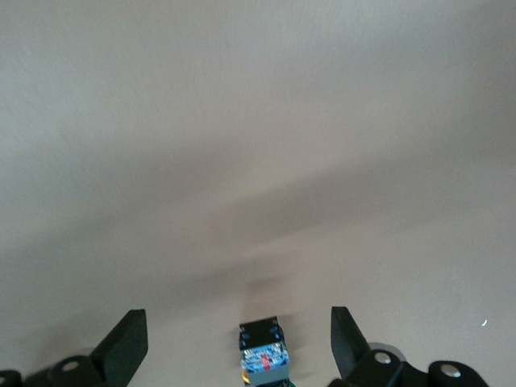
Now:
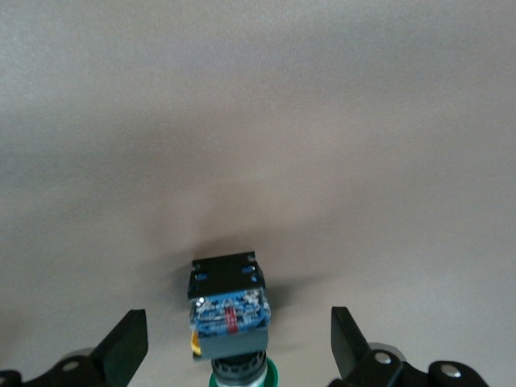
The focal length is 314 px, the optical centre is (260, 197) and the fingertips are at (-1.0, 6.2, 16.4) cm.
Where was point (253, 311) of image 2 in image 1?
[278, 356]
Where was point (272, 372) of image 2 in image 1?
out of view
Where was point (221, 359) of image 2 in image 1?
[261, 385]
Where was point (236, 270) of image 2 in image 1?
[266, 330]
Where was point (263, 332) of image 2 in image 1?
[285, 367]
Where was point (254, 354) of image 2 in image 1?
[281, 381]
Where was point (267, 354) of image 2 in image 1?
[290, 380]
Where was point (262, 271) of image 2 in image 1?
[282, 329]
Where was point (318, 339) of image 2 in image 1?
[327, 367]
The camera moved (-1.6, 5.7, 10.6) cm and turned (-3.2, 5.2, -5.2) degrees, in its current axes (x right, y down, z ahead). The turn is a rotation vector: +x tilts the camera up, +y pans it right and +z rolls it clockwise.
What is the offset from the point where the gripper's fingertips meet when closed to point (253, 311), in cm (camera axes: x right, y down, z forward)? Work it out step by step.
Same point in image 1: (278, 356)
Lens distortion: small
Corrected for the turn = (278, 356) rotated by (3.2, -5.2, 5.2) degrees = (236, 334)
Disparity in y = 334 − 311 = 23 px
Pixels from centre = 334 − 197 = 137 px
Depth = (focal length × move down − pixels from centre × move ahead) ÷ disparity = (314 × 5.7 − 137 × 10.6) ÷ 23 = (1789.8 − 1452.2) ÷ 23 = 337.6 ÷ 23 = 14.7 cm
Right of the camera = (x − centre x) × depth ÷ focal length = (253 − 260) × 14.7 ÷ 314 = -0.3 cm
Down from the camera = (y − centre y) × depth ÷ focal length = (311 − 197) × 14.7 ÷ 314 = 5.3 cm
From the fingertips = (right, down, depth) − fingertips = (-0.3, 5.3, 14.7) − (-1.0, 6.2, 16.4) = (0.7, -0.9, -1.7) cm
Would the fingertips close on that exact spot? yes
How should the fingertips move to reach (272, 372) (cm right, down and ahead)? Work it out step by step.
Same point in image 1: out of view, so can't triangulate
Depth by eye ≈ 17.4 cm
Right of the camera = (x − centre x) × depth ÷ focal length = (272 − 260) × 17.4 ÷ 314 = 0.7 cm
Down from the camera = (y − centre y) × depth ÷ focal length = (372 − 197) × 17.4 ÷ 314 = 9.7 cm
From the fingertips = (right, down, depth) − fingertips = (0.7, 9.7, 17.4) − (-1.0, 6.2, 16.4) = (1.7, 3.5, 1.0) cm
Would the fingertips close on that exact spot? no
